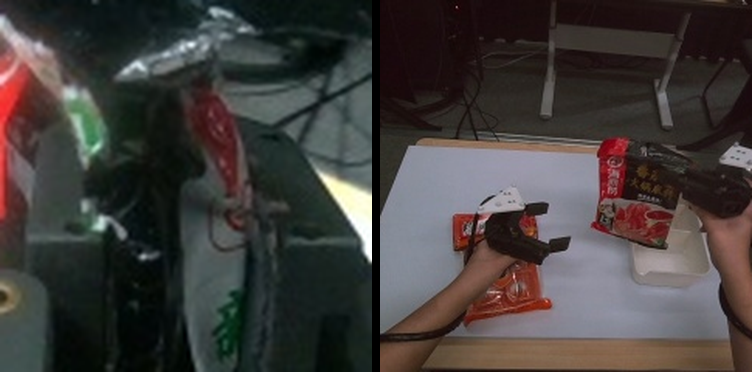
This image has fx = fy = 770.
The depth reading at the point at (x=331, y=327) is 0.078 m.
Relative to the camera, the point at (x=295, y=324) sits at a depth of 0.080 m.
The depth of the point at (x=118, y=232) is 0.078 m.
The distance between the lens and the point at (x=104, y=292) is 0.077 m.
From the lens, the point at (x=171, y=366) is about 0.082 m away.
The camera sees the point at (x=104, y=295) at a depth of 0.077 m.
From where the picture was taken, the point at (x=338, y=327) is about 0.078 m away.
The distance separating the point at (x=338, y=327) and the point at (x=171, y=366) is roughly 0.018 m.
